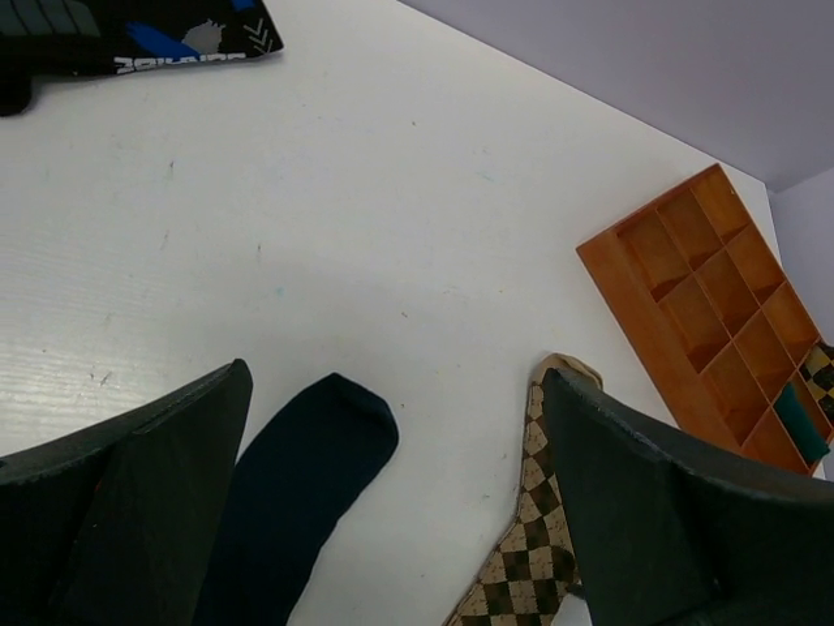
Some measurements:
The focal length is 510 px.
The tan argyle sock at (525, 577), relative to the gripper: left side or right side? Right
Tell me the distance from the viewpoint to the tan argyle sock at (525, 577). Answer in centimetres. About 40.4 centimeters
